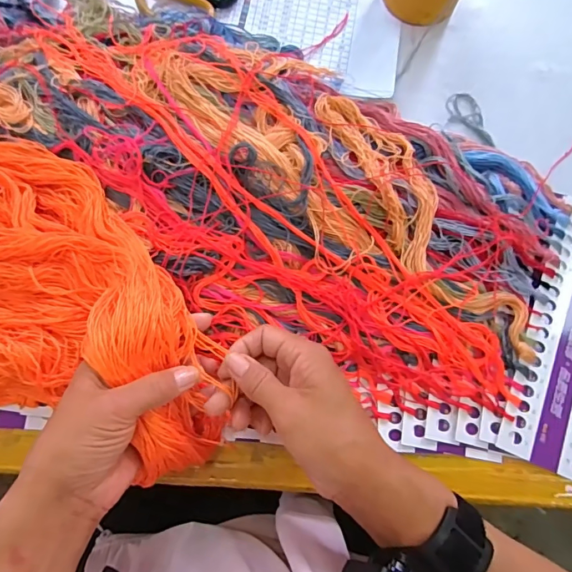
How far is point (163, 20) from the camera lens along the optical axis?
427 millimetres

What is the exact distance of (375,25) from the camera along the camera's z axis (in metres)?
0.462

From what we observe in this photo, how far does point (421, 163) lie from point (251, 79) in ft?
0.583

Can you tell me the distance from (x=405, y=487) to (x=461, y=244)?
0.221 metres

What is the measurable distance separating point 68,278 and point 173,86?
0.645 feet

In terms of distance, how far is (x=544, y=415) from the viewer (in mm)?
366

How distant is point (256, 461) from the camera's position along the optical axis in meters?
0.347

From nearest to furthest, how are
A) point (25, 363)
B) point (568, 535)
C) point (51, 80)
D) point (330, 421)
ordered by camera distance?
point (330, 421) → point (25, 363) → point (51, 80) → point (568, 535)

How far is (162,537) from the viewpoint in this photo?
0.396 m

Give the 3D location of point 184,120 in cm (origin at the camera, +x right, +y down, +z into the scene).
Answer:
(-9.2, -14.9, 38.3)

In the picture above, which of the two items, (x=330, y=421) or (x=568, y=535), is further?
(x=568, y=535)

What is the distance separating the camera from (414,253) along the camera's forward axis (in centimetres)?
37.4

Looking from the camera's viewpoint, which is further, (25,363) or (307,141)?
(307,141)

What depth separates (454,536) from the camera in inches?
9.93

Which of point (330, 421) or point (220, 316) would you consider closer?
point (330, 421)

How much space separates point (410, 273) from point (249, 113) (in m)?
0.211

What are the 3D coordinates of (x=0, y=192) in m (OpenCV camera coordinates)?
(-0.230, -0.075, 0.337)

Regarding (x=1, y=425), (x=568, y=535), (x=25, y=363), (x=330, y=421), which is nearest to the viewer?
(x=330, y=421)

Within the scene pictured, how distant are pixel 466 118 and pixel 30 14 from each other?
45.4 centimetres

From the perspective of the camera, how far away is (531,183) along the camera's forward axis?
1.358 ft

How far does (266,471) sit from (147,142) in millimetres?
297

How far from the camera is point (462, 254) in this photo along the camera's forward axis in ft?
1.260

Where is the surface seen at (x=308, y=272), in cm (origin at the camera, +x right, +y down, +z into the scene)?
(2.0, -1.2, 37.6)
